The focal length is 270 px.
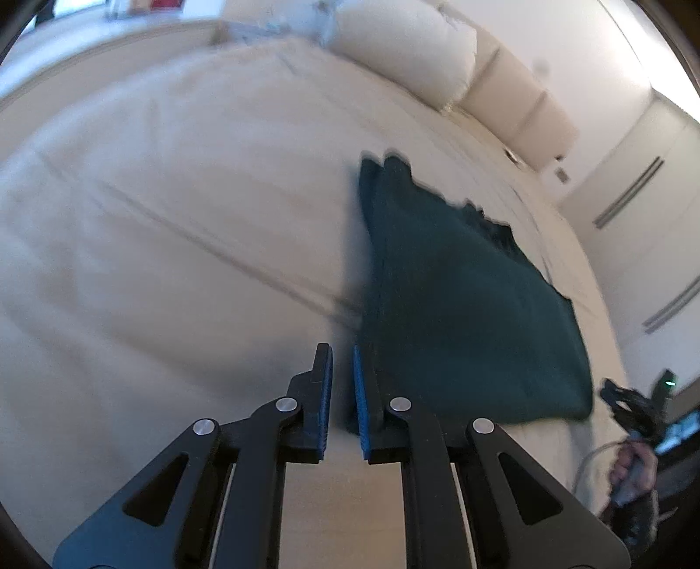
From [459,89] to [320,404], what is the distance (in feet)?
3.945

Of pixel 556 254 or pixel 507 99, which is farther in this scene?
pixel 507 99

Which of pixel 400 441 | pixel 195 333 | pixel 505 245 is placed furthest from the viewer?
pixel 505 245

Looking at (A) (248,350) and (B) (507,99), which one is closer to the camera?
(A) (248,350)

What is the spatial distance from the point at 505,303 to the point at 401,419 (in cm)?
23.6

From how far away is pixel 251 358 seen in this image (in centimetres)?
13.8

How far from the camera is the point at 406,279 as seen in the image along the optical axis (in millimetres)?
196

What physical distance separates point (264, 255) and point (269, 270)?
0.041 ft

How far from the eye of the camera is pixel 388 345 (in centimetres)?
16.6

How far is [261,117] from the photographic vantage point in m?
0.276

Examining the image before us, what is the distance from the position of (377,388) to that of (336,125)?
378 millimetres

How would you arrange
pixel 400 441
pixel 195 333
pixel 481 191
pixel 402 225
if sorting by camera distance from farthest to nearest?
pixel 481 191
pixel 402 225
pixel 195 333
pixel 400 441

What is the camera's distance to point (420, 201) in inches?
10.16

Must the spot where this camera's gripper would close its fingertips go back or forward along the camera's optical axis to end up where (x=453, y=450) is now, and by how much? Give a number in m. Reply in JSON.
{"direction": "back", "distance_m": 0.068}

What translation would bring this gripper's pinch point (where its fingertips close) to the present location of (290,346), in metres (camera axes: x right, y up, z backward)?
(-0.032, -0.004, -0.022)

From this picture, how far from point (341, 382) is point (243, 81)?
451mm

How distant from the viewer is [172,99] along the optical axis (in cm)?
22.7

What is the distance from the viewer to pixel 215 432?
0.062 m

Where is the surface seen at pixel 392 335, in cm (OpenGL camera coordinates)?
(3.1, -3.6, -17.0)

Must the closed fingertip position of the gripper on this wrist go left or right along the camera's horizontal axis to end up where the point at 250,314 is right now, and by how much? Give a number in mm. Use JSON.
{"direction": "left", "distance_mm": 56}

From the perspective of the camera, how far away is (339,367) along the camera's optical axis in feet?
0.524

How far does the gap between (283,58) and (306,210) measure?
580mm

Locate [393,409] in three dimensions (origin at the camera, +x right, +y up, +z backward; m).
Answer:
(0.015, -0.039, -0.074)

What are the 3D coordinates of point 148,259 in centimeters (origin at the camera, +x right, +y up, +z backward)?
(-12.2, 1.3, -13.4)

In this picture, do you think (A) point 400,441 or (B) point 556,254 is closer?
(A) point 400,441

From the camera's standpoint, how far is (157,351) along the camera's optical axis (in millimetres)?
113

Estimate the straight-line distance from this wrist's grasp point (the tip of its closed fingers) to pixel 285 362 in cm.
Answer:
3.9
